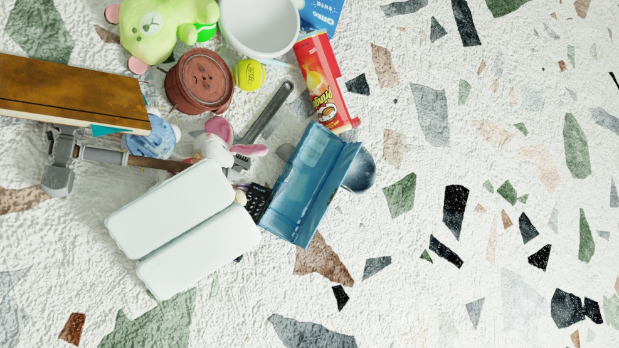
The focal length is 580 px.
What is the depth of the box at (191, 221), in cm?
94.0
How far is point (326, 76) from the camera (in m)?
1.165
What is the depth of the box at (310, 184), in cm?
108.2
